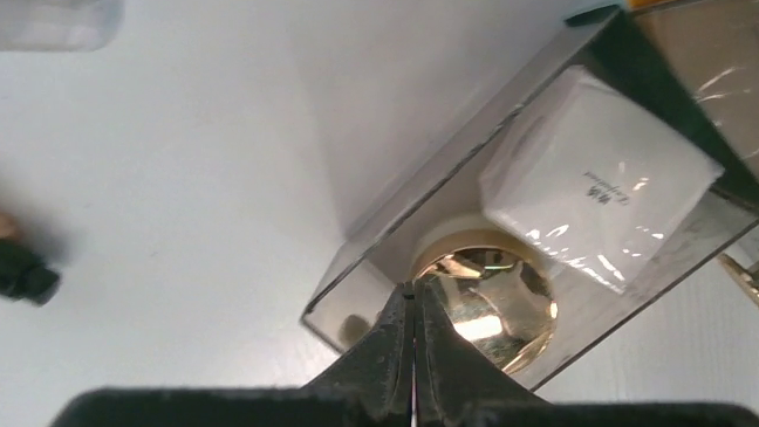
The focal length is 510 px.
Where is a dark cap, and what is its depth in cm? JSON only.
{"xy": [11, 270], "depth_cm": 21.4}
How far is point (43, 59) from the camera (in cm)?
20.5
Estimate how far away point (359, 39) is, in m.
0.198
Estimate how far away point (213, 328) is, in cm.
24.4
